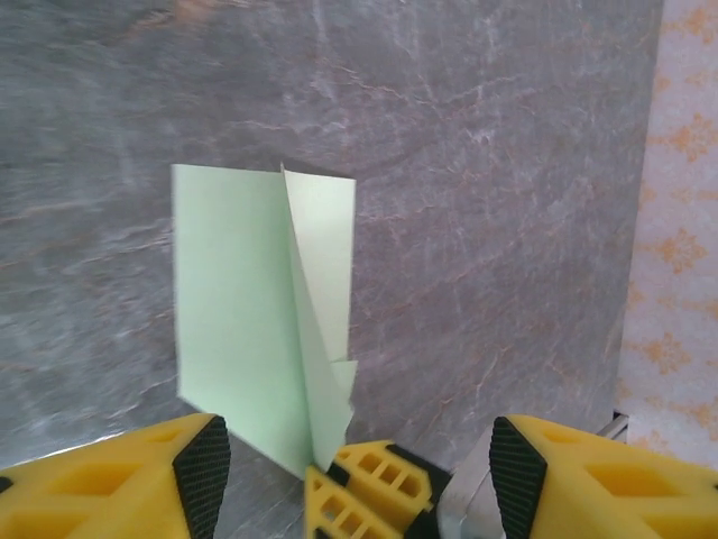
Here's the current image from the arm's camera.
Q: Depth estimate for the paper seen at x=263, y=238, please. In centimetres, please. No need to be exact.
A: 20 centimetres
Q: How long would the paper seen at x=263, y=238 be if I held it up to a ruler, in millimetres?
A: 139 millimetres
